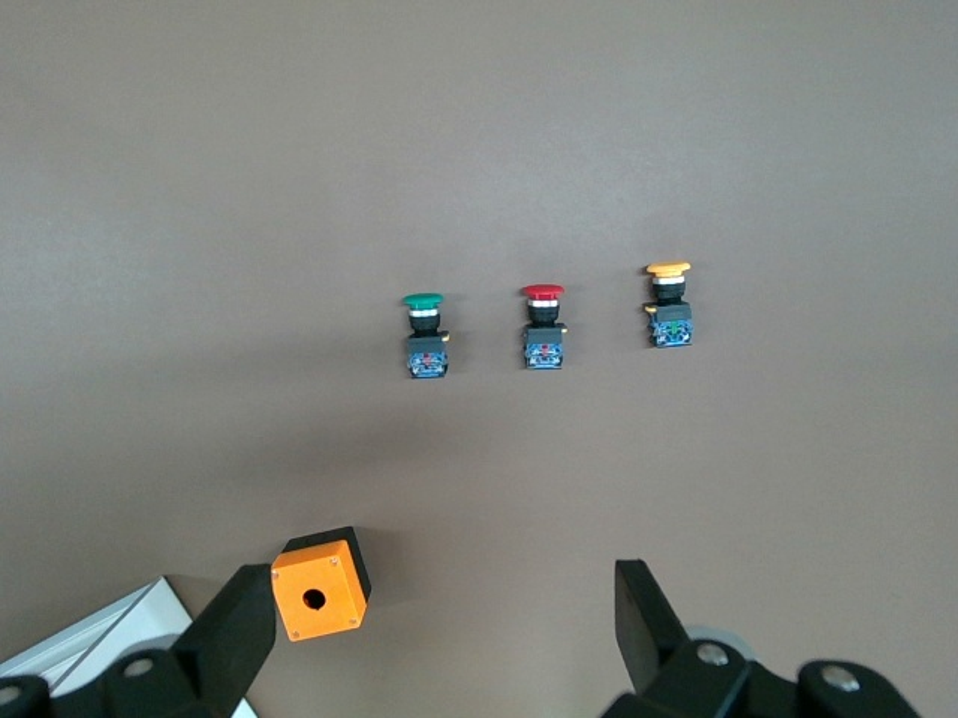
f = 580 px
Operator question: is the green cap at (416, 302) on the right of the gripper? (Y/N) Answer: N
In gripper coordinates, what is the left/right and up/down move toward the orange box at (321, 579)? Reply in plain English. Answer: To line the gripper up with the orange box at (321, 579) in its own frame, it should move 5.4 inches to the left and 7.4 inches down.
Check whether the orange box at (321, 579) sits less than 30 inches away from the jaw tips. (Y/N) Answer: Y
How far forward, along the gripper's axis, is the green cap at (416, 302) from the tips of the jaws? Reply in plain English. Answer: To be level with the green cap at (416, 302), the gripper must still advance 15.0 inches.
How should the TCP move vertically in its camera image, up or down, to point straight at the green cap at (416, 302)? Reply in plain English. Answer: To point right at the green cap at (416, 302), the image-frame shift for the gripper is up.
